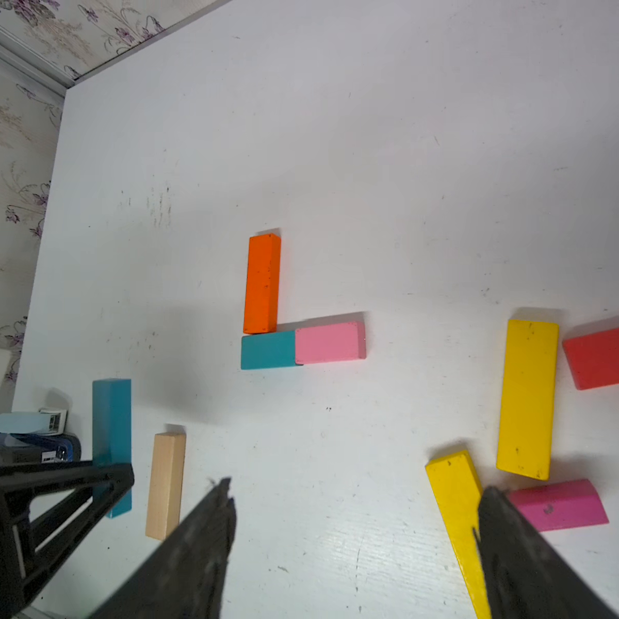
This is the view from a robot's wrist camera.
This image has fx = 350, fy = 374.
Moving straight along its axis, the tool tip reaches the level of the teal block located at column 267, row 349 after 19.6 cm.
The arm's lateral step to align the jaws with the orange block located at column 263, row 246 is 8.4 cm left.
Along the tool axis, the magenta block located at column 556, row 506 sits beyond the tool tip by 6.6 cm.
The forward offset of the orange block located at column 263, row 246 from the gripper's fingertips along the gripper's axis is 25.7 cm.
The off-center distance of the long yellow block located at column 532, row 338 from the gripper centerline is 11.5 cm right.
The along-axis distance from the fingertips to the long yellow block located at column 532, row 338 works out to 13.2 cm.
